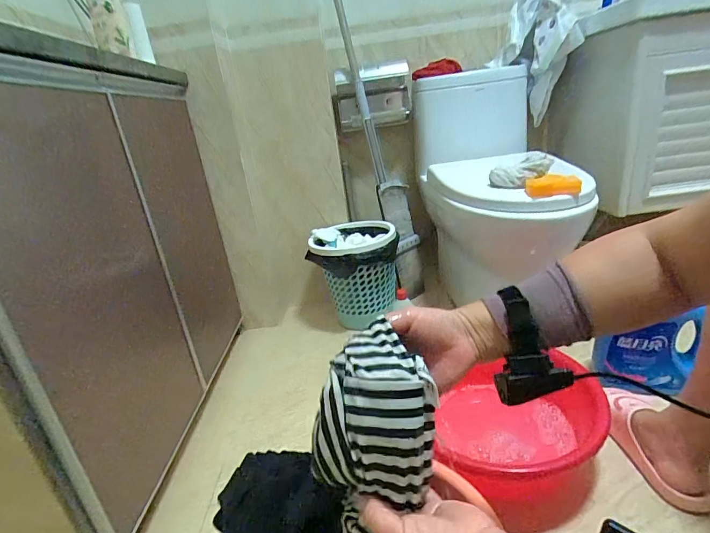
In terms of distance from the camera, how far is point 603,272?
390 millimetres

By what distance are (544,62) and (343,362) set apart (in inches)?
43.47

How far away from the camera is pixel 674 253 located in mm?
368

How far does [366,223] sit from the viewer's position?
1269 mm

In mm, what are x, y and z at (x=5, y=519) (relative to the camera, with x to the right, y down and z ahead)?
(-506, 366, 568)

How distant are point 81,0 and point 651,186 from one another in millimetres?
1479

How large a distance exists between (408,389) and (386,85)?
3.771ft

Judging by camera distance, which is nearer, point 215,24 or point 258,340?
point 215,24

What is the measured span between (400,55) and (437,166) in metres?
0.50

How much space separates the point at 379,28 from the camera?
4.099 ft

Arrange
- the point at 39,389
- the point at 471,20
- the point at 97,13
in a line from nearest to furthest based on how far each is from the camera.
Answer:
the point at 39,389 → the point at 97,13 → the point at 471,20

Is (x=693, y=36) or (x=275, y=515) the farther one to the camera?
(x=693, y=36)

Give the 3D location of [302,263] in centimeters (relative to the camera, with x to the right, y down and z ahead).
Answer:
(-17.9, -1.2, 134.1)

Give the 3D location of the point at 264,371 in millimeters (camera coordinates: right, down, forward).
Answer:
(-256, 295, 1110)

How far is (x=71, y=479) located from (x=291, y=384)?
0.54 meters

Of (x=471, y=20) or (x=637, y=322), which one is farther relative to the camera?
(x=471, y=20)

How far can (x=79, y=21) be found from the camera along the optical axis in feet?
3.09

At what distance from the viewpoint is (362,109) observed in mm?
1313

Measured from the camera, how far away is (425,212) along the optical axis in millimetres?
1258

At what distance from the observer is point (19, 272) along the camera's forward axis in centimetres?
76.0

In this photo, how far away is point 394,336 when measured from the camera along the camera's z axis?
377mm

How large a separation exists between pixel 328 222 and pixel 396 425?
3.266 feet

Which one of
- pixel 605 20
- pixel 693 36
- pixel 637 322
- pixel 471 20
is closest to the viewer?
pixel 637 322
